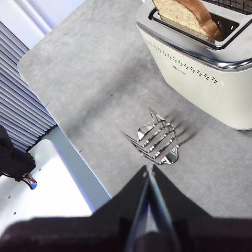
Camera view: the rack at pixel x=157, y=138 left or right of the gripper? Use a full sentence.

Relative to my fingers, the rack at pixel x=157, y=138 is on my right.

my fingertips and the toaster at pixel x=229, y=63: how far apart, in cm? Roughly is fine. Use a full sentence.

The straight-line distance between the gripper tips and the toaster at pixel x=229, y=63 is 21 cm.

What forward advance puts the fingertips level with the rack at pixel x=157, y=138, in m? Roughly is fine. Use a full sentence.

The approach depth from the fingertips to the rack at pixel x=157, y=138 is about 0.34 m.

